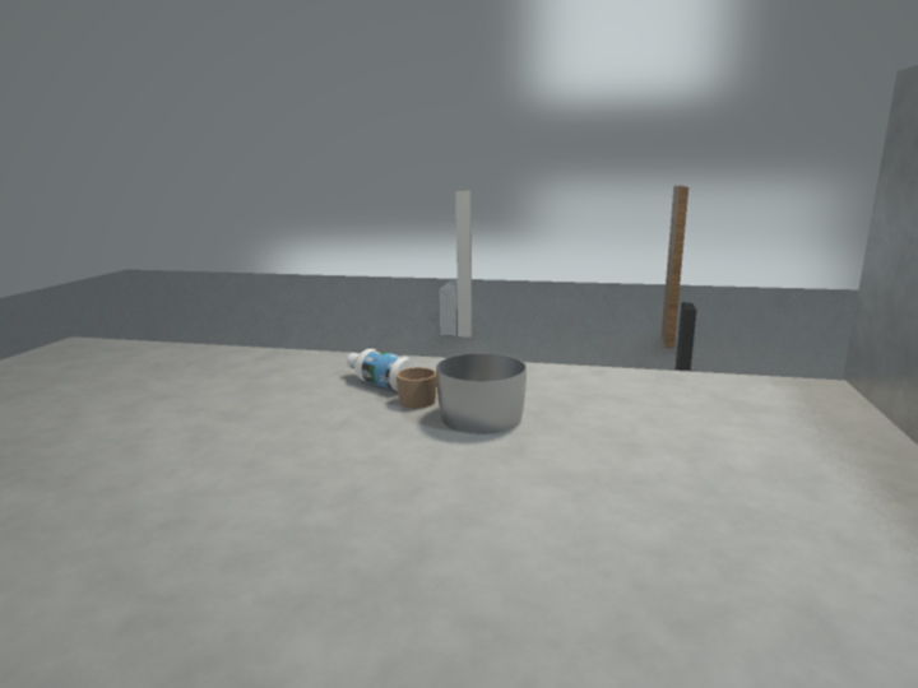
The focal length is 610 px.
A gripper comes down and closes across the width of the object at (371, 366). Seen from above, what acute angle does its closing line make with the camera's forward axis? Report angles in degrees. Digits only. 39
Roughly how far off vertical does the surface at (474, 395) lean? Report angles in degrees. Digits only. 2
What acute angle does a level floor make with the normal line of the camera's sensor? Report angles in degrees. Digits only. 16
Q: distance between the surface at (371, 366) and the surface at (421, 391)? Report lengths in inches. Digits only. 6
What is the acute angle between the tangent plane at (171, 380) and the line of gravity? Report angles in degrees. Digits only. 90
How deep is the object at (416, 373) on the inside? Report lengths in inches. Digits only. 2
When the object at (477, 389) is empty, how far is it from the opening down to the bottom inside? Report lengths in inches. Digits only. 3
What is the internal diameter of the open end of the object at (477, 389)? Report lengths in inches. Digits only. 6
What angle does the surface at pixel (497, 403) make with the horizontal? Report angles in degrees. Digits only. 87
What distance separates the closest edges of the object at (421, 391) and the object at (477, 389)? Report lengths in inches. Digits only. 1
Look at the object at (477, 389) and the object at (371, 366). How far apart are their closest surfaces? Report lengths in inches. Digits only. 4
